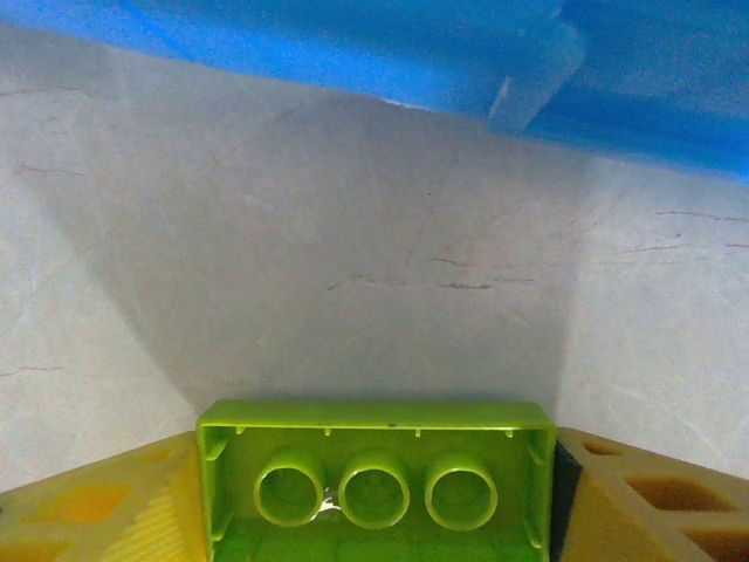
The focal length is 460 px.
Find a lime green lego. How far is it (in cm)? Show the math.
Pixel: (308, 480)
Endpoints: (201, 481), (550, 481)
Size in pixels = 550 - 201 = 349 px
Physical size ~ 6.4 cm
Depth = focal length * physical size / size in pixels = 460 * 6.4 / 349 = 8.4 cm
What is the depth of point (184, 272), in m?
0.092
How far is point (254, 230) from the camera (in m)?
0.090
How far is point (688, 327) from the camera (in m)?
0.089
